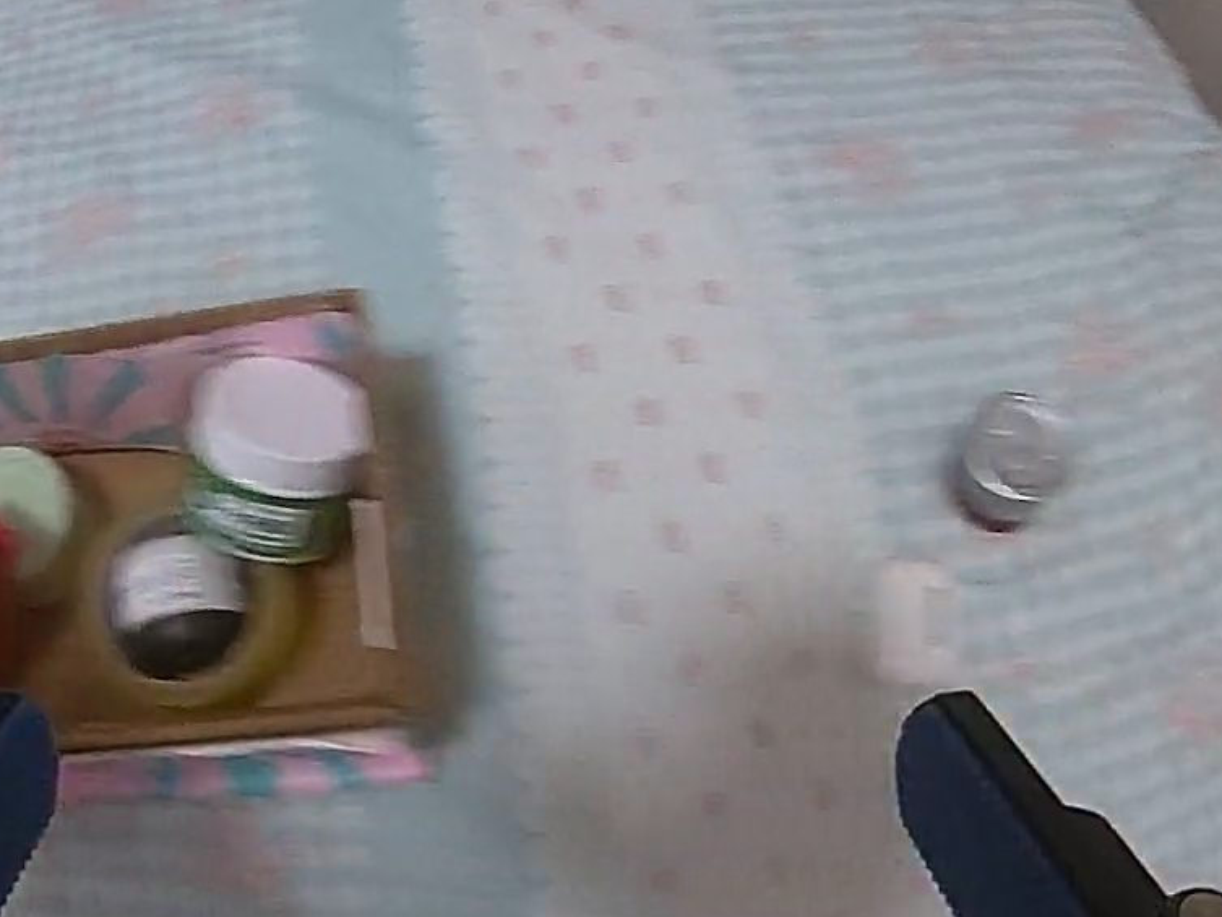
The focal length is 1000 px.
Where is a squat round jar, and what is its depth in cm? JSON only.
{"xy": [273, 427], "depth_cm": 36.1}
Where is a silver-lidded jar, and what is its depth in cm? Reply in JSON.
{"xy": [1013, 456], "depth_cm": 37.3}
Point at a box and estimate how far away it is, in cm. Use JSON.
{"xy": [346, 675], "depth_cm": 39.0}
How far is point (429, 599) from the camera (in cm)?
41.3
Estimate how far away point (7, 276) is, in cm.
50.7
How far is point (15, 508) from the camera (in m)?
0.406
